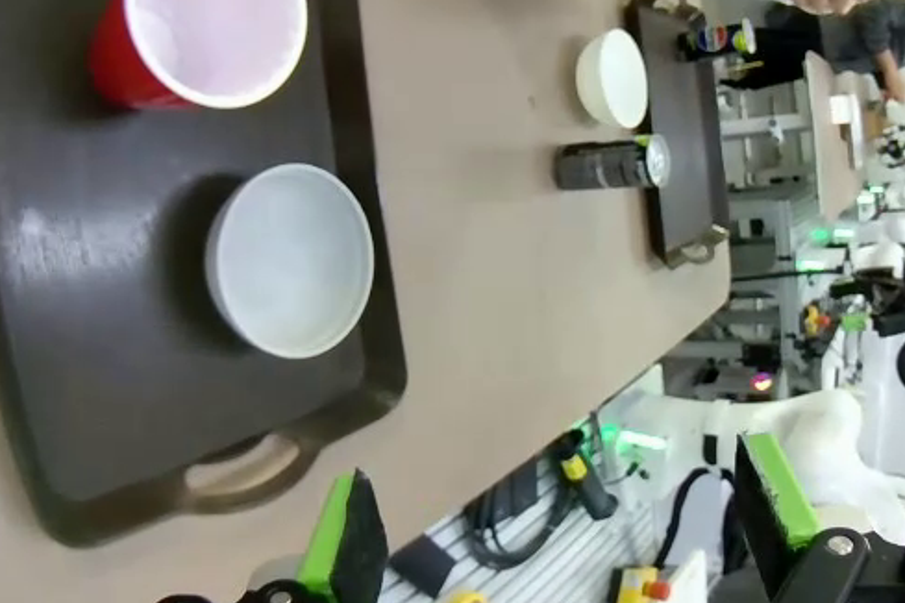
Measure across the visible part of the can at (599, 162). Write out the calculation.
Real size ~ 11.8 cm
Edge pixels: (553, 164), (668, 161)
Apparent size = sqrt((668 - 553)**2 + (164 - 161)**2) = 115 px
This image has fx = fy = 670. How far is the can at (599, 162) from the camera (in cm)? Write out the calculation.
Depth = focal length * real size / apparent size = 670 * 11.8 / 115 = 68.7 cm
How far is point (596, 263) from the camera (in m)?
0.78
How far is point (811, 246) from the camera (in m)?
2.39
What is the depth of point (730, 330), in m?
2.66
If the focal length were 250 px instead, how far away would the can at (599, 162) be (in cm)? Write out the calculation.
Depth = focal length * real size / apparent size = 250 * 11.8 / 115 = 25.7 cm
